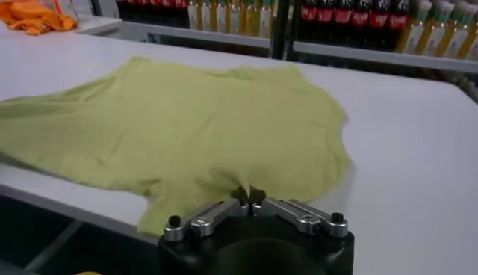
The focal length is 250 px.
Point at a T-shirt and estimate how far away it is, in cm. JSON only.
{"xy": [187, 127], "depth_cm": 40.8}
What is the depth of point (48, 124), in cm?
38.8
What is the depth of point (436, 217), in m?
0.290
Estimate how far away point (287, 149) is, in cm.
37.3
